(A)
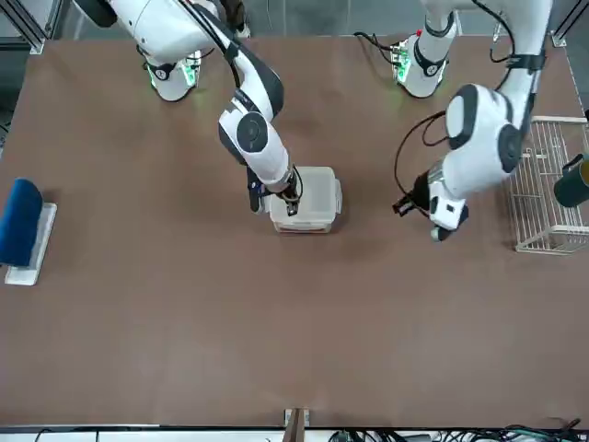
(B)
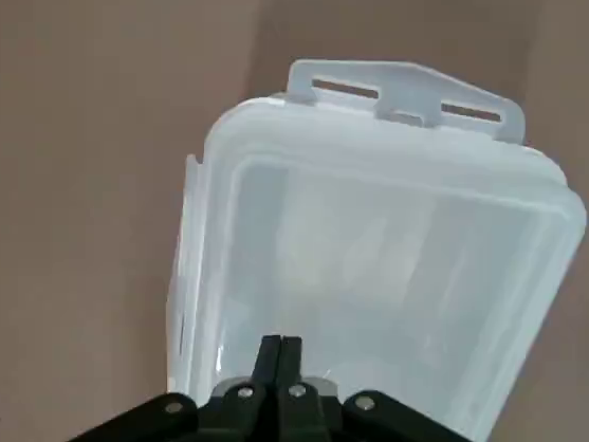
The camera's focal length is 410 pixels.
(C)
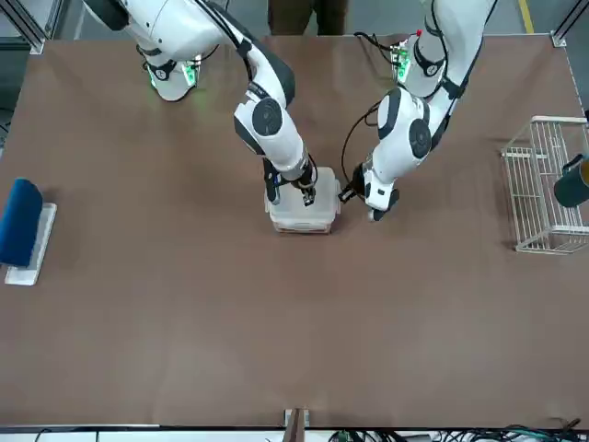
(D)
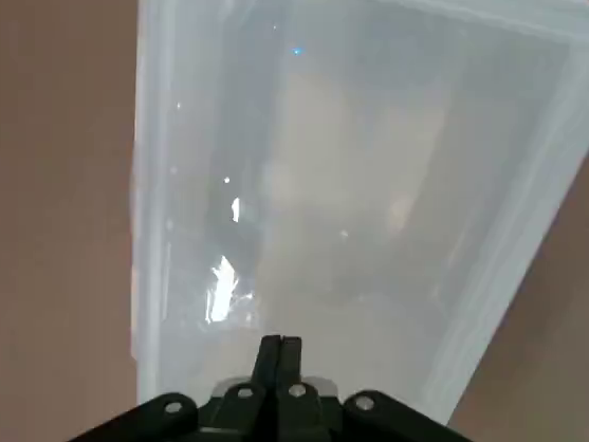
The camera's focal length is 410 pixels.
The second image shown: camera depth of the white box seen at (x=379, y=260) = 27.4 centimetres
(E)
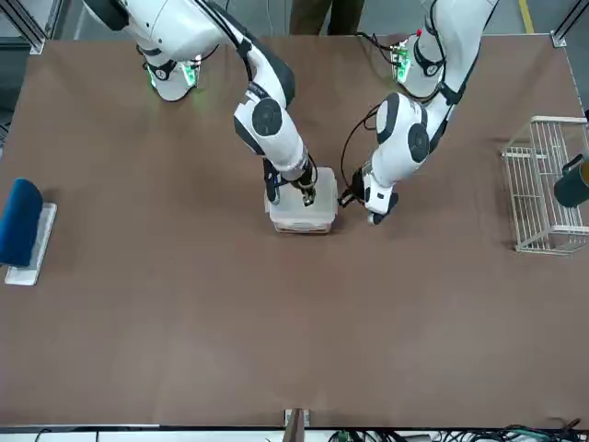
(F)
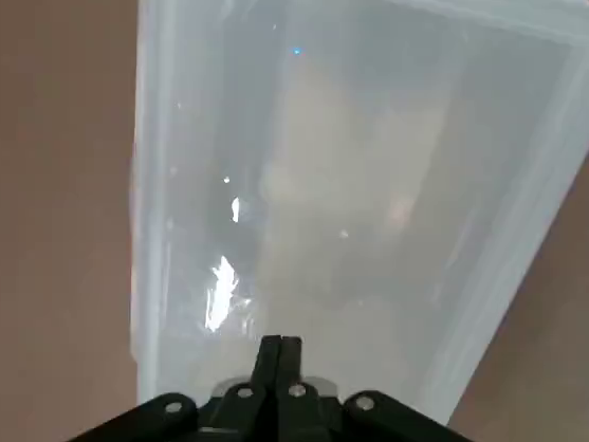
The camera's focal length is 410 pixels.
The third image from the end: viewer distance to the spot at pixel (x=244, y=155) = 25.4 centimetres
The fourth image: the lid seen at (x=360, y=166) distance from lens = 25.0 centimetres
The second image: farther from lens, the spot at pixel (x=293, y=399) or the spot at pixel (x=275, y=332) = the spot at pixel (x=275, y=332)
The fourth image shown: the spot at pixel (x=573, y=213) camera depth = 27.3 centimetres
